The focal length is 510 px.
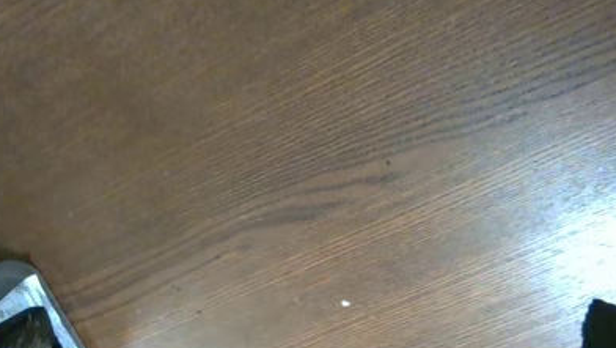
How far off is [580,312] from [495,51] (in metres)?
0.165

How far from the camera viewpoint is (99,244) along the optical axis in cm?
31.5

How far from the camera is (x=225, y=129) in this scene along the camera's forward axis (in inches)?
11.22

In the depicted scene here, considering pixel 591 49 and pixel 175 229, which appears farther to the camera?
pixel 175 229

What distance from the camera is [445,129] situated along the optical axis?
0.276 meters

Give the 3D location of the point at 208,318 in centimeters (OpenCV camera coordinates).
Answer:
(-6.3, 9.1, 32.6)

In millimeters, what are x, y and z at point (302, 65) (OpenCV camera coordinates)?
(-3, -58, 270)

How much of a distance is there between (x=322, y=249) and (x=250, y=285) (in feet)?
0.169

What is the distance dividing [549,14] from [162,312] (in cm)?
28.2

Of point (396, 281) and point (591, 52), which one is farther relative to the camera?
point (396, 281)

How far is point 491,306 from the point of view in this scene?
1.014ft

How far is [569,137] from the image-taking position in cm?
27.3

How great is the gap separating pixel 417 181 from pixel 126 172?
16.8 cm

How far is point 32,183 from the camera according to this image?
0.998 feet

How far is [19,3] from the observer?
10.62 inches

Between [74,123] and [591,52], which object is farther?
[74,123]

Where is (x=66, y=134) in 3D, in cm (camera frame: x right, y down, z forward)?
(-14.0, -2.3, 29.3)

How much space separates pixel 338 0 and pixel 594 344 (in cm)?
20.9

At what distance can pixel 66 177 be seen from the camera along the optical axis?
0.302m

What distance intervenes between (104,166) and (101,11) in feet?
0.288

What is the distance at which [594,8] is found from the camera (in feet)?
0.824
